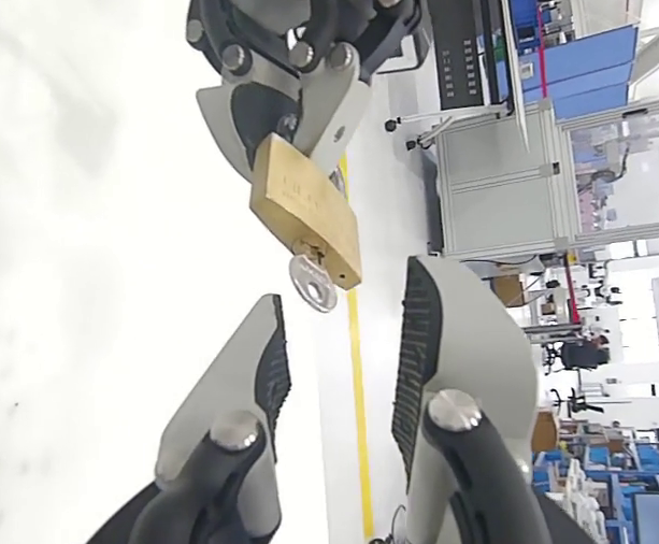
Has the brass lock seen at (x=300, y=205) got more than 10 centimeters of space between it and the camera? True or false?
True.
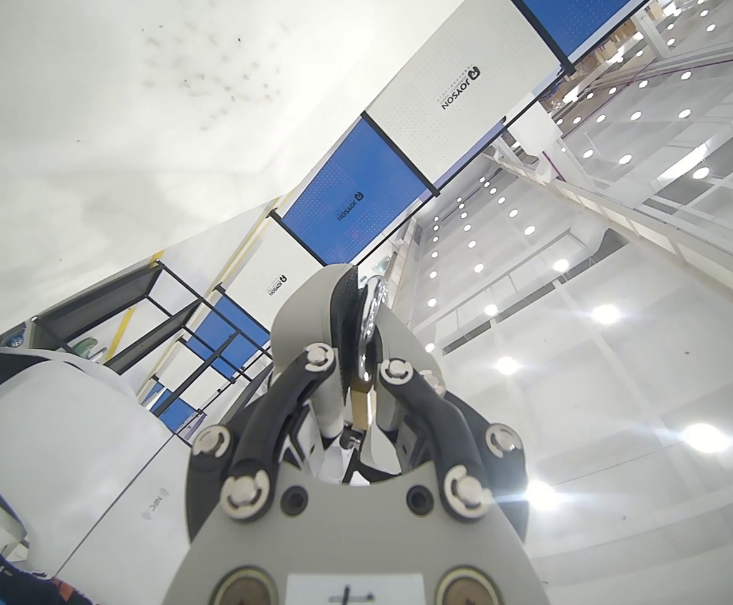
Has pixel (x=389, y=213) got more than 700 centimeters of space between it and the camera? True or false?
False.
